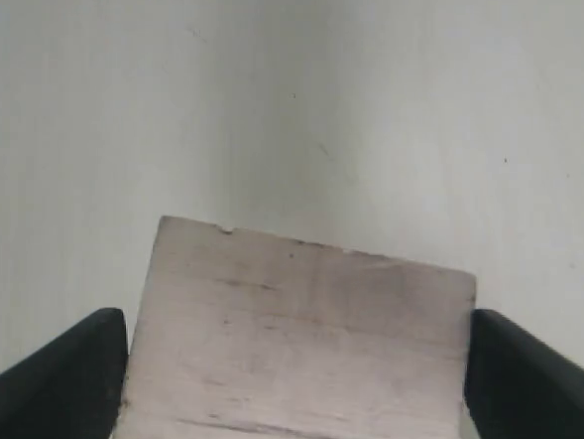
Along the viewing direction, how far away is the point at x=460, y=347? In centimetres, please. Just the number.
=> 12.0
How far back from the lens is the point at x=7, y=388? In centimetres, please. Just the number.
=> 8.1
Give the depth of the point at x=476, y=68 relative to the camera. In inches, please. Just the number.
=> 12.4
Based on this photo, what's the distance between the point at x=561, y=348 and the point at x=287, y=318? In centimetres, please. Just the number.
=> 20.2
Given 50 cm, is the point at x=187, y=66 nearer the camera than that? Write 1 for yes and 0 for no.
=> 1
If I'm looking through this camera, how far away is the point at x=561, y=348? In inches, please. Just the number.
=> 10.1
